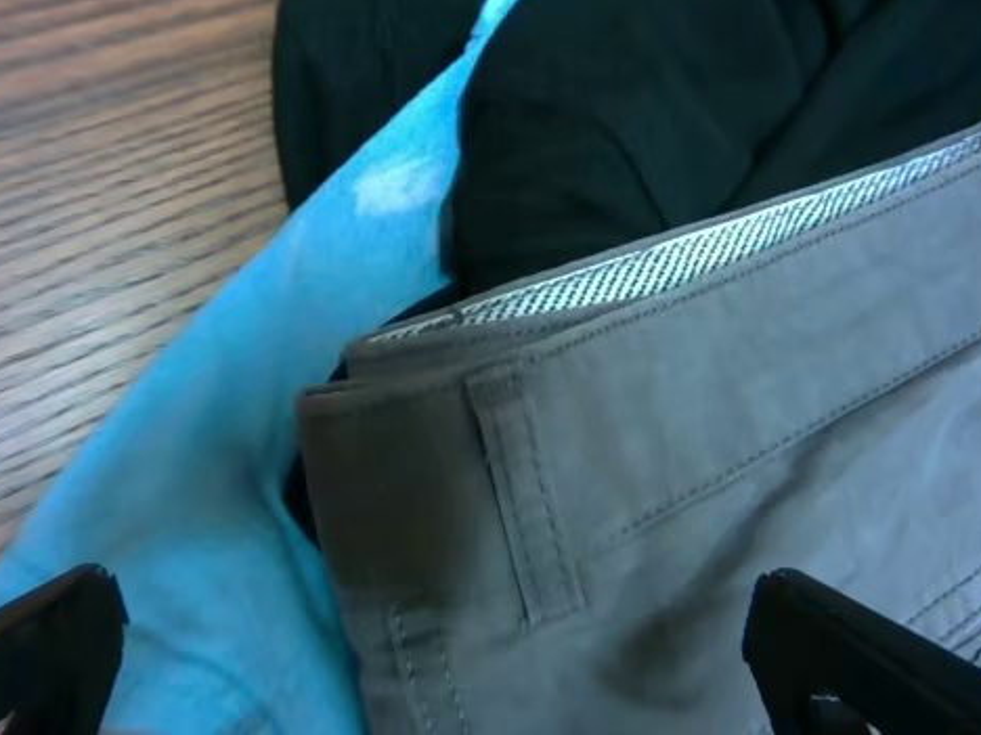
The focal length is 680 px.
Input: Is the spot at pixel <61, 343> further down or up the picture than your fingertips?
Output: Up.
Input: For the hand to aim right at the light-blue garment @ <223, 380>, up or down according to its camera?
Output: Up.
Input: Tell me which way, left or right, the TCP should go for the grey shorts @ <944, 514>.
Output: Right.
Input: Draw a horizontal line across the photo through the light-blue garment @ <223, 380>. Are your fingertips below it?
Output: Yes.
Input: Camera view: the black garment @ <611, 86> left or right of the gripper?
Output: Right.
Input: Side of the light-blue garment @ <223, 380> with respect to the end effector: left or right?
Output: Left.
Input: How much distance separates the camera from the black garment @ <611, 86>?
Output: 14.9 cm.
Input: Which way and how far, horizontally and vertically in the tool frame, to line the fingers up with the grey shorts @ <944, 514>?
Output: Right 11.3 cm / down 2.3 cm.
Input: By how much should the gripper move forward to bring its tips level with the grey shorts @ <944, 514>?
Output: 5.1 cm.
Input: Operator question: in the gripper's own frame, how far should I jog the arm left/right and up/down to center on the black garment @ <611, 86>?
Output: Right 3.8 cm / up 6.3 cm.
